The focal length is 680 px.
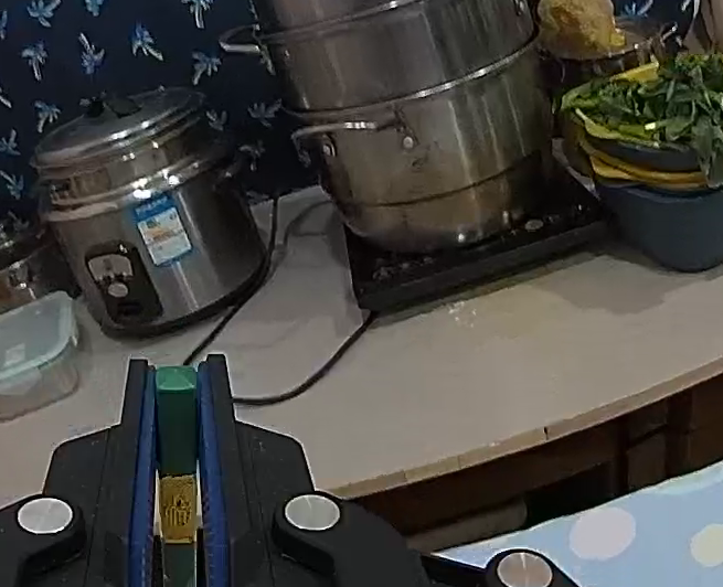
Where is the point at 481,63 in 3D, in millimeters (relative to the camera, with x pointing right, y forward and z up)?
(120, 611, 208)

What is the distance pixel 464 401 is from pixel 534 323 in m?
0.114

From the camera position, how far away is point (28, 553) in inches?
2.59

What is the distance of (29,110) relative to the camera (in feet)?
3.122

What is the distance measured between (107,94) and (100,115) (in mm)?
183

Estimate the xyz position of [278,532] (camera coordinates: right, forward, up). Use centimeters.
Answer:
(-0.9, 7.9, -2.9)

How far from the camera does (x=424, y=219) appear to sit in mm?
689

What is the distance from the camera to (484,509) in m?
0.697

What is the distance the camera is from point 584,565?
0.433m

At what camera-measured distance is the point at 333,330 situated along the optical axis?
2.398 feet

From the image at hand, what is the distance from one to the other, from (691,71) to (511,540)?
39.4 centimetres

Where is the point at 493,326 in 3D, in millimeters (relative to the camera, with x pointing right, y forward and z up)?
(130, 657, -33)

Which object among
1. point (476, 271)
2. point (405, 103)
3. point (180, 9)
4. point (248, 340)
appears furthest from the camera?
point (180, 9)

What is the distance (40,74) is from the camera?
0.916 metres

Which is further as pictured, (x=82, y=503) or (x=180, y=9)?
(x=180, y=9)

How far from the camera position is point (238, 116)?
0.990m

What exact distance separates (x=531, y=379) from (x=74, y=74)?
0.779 meters

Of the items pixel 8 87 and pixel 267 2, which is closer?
pixel 267 2

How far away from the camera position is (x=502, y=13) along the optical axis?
1.994 ft

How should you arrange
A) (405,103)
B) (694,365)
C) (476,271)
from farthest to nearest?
(476,271), (405,103), (694,365)

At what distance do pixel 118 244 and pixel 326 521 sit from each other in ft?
2.351

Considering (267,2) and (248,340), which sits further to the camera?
(248,340)

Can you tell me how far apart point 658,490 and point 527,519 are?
29.3 cm
